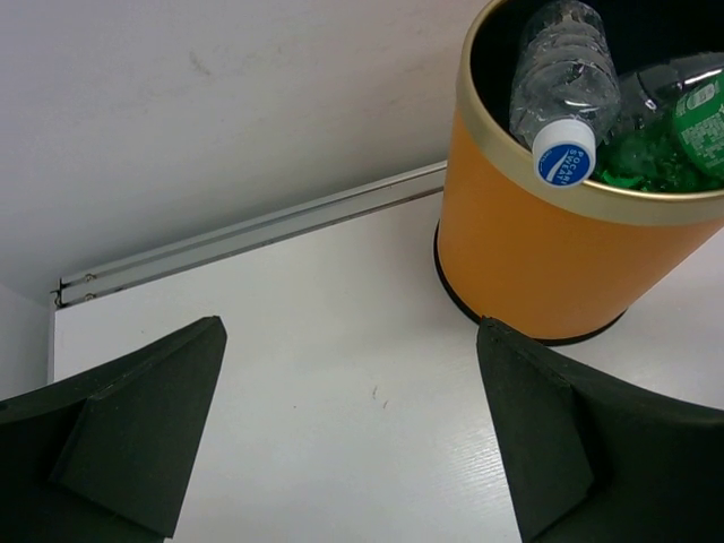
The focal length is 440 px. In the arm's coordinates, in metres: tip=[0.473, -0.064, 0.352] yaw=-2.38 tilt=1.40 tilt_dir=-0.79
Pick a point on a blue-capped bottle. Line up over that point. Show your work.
Blue-capped bottle: at (567, 95)
Spot straight below the gripper: (394, 460)
Offset right in the picture ≈ 0.117 m
Offset up in the picture ≈ 0.149 m
Picture right, in the arm's axes = (cos(yaw), sin(yaw)) = (cos(-2.38), sin(-2.38)) = (-0.724, -0.690)
Picture up, in the arm's axes = (-sin(yaw), cos(yaw)) = (0.690, -0.724)
Move = offset right × picture right + offset up × picture up = 0.117 × (-0.724, -0.690) + 0.149 × (0.690, -0.724) = (0.018, -0.189) m
Target = tip + move = (0.473, -0.064) + (0.018, -0.189) = (0.491, -0.253) m
Distance to move = √(0.018² + (-0.189)²) = 0.190 m
Lined up before the move (within 0.02 m)? 0.190 ≥ 0.02, so no
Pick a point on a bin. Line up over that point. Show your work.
Bin: at (544, 259)
Spot straight below the gripper: (394, 460)
Offset right in the picture ≈ 0.125 m
Offset up in the picture ≈ 0.114 m
Picture right, in the arm's axes = (cos(yaw), sin(yaw)) = (cos(-2.38), sin(-2.38)) = (-0.724, -0.690)
Picture up, in the arm's axes = (-sin(yaw), cos(yaw)) = (0.690, -0.724)
Move = offset right × picture right + offset up × picture up = 0.125 × (-0.724, -0.690) + 0.114 × (0.690, -0.724) = (-0.012, -0.169) m
Target = tip + move = (0.473, -0.064) + (-0.012, -0.169) = (0.461, -0.233) m
Distance to move = √((-0.012)² + (-0.169)²) = 0.169 m
Lined up before the move (within 0.02 m)? 0.169 ≥ 0.02, so no
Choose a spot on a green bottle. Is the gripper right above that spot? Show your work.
Green bottle: at (674, 155)
Spot straight below the gripper: (394, 460)
Offset right in the picture ≈ 0.198 m
Offset up in the picture ≈ 0.145 m
Picture right, in the arm's axes = (cos(yaw), sin(yaw)) = (cos(-2.38), sin(-2.38)) = (-0.724, -0.690)
Picture up, in the arm's axes = (-sin(yaw), cos(yaw)) = (0.690, -0.724)
Move = offset right × picture right + offset up × picture up = 0.198 × (-0.724, -0.690) + 0.145 × (0.690, -0.724) = (-0.043, -0.242) m
Target = tip + move = (0.473, -0.064) + (-0.043, -0.242) = (0.430, -0.306) m
Distance to move = √((-0.043)² + (-0.242)²) = 0.246 m
Lined up (within 0.02 m)? 0.246 ≥ 0.02, so no
